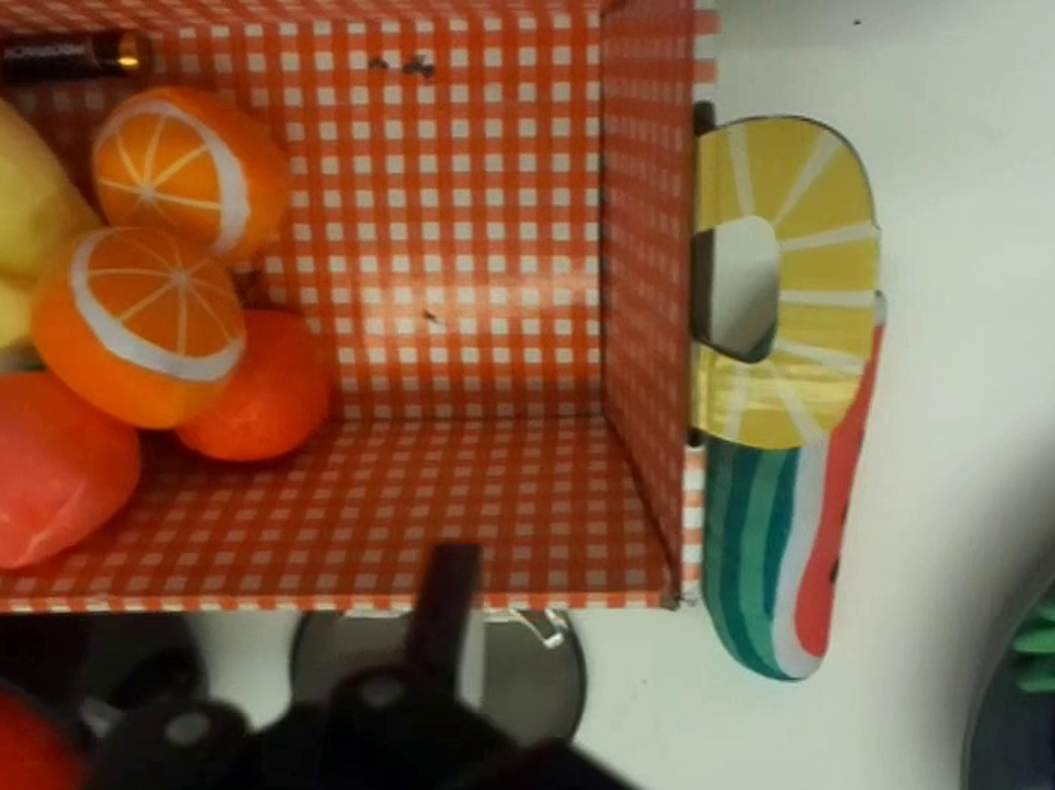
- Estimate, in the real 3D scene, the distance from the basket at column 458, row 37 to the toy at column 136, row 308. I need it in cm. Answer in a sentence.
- The distance from the basket at column 458, row 37 to the toy at column 136, row 308 is 13.1 centimetres.
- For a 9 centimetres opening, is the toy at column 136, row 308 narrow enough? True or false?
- true
